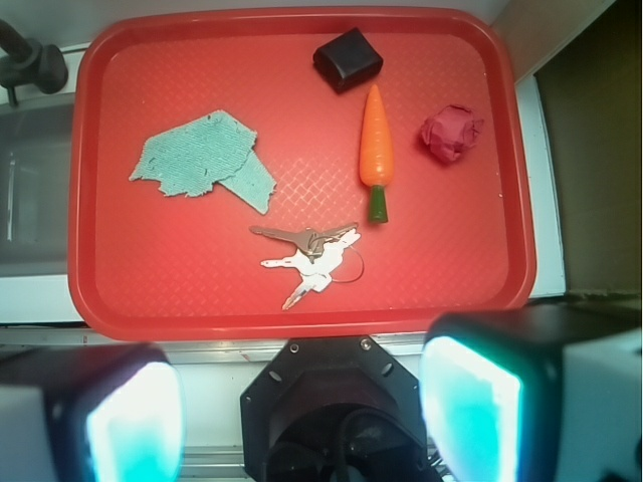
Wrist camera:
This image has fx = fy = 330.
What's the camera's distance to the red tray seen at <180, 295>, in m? It's roughly 0.284m from the lens.
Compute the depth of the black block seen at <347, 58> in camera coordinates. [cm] Close to 28.4cm.
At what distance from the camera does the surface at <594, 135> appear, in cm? About 25.5cm.
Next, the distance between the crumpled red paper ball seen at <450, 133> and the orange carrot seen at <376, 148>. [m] Best guess: 0.062m.
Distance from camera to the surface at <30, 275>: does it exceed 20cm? Yes
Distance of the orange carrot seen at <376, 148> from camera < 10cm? No
